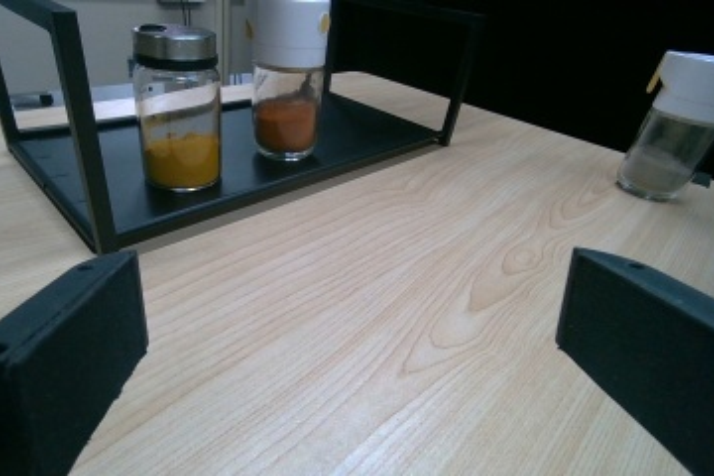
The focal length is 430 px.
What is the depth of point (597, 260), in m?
0.08
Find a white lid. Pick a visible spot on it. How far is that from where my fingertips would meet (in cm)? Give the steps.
Where the fingertips would meet: pixel (342, 267), depth ≈ 11.4 cm
White lid: pixel (691, 86), depth ≈ 42.9 cm
Forward = object depth − fingertip depth = 42.9 − 11.4 = 31.5 cm
Right of the fingertips ≈ 37.7 cm
Down from the fingertips ≈ -16.1 cm
Straight-line distance = √(forward² + right² + down²) = √(31.5² + 37.7² + (-16.1)²) = 51.7 cm
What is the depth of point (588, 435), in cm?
21.5
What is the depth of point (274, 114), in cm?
41.3
